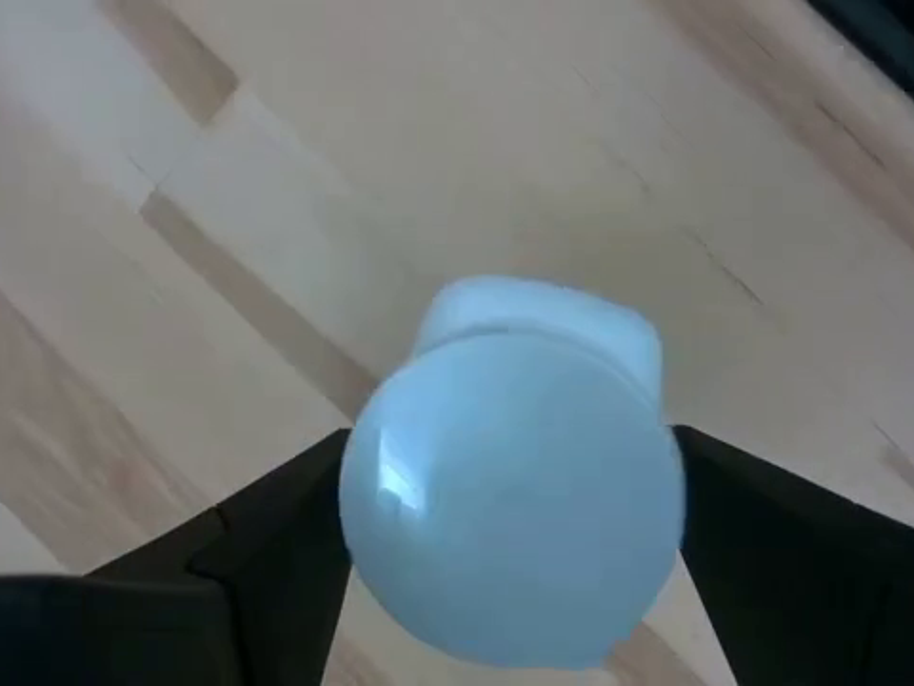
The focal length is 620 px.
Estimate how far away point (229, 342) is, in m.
0.160
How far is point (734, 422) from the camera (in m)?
0.145
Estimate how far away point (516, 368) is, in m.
0.074
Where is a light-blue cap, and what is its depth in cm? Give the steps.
Location: (516, 498)
Edges: (342, 466), (684, 477)
Apparent size = sqrt((684 - 342)^2 + (477 - 466)^2) = 342 px
Real size ≈ 4.2 cm
Depth = focal length * real size / apparent size = 620 * 4.2 / 342 = 7.6 cm
